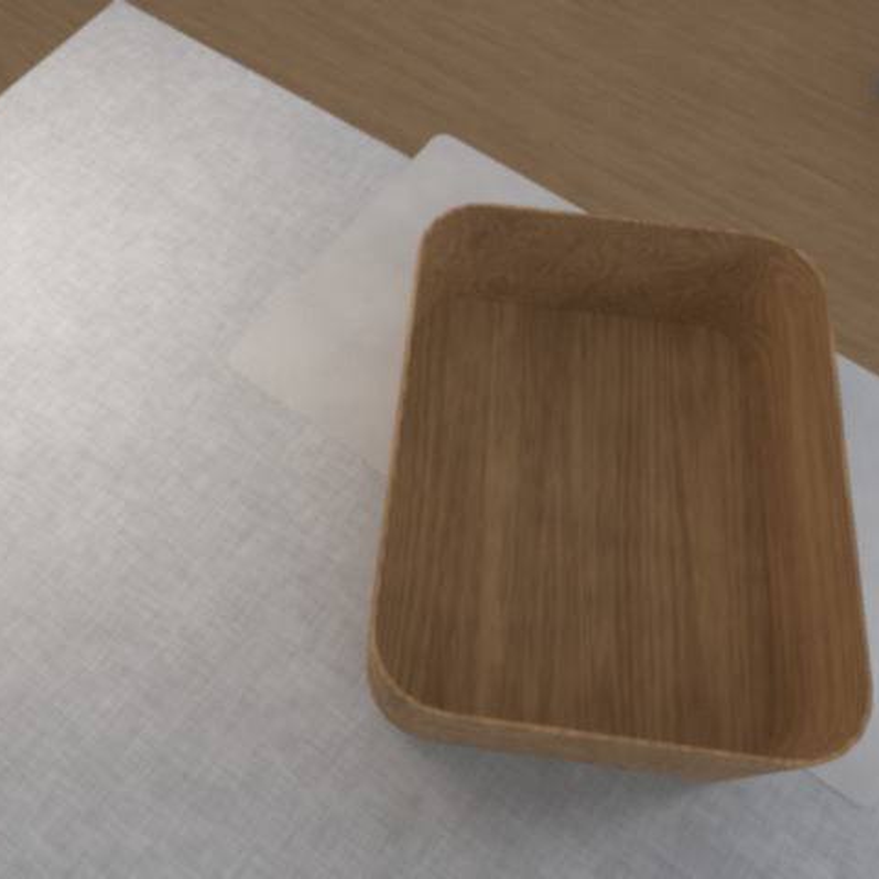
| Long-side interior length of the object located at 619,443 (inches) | 14.6 in |
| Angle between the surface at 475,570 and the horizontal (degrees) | 0 degrees |
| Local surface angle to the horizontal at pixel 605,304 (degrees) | 89 degrees |
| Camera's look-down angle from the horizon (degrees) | 64 degrees |
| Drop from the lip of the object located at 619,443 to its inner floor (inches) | 4.9 in |
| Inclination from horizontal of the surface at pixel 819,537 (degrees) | 90 degrees |
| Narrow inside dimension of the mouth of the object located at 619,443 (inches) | 11.4 in |
